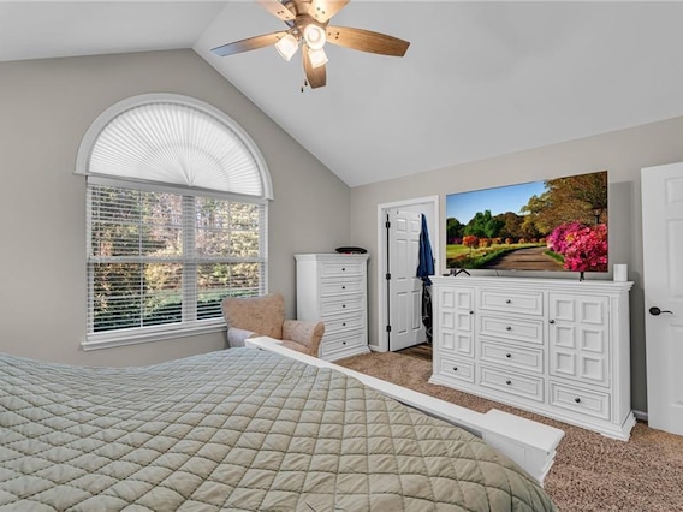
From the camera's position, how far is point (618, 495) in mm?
1836

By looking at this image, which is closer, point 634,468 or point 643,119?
point 634,468

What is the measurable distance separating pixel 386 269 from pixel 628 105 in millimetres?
2975

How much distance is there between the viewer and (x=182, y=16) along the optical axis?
2.94 m

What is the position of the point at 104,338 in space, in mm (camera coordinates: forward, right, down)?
(3090, -2079, 722)

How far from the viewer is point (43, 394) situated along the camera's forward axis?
121cm

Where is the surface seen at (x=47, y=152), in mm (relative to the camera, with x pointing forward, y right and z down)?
(2848, -2362, -837)

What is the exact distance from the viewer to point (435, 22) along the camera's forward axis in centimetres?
258

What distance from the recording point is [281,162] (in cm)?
432

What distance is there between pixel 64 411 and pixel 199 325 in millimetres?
2544

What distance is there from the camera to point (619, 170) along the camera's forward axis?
2.77 metres

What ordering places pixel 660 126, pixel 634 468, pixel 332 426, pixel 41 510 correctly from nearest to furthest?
pixel 41 510, pixel 332 426, pixel 634 468, pixel 660 126

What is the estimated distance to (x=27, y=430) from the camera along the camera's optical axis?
1032 mm

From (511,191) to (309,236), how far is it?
247cm

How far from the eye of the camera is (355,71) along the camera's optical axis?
3.26 m

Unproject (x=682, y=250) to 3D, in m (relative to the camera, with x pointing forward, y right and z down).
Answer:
(2.38, 2.42, -0.04)

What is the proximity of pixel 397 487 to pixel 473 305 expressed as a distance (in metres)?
2.71

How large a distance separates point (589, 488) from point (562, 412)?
0.88 metres

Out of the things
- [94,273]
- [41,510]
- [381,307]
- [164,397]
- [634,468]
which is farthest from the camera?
[381,307]

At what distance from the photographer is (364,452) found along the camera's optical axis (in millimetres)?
985

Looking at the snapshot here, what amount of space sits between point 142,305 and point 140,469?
2.82 meters

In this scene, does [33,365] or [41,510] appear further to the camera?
[33,365]

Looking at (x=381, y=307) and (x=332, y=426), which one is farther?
(x=381, y=307)
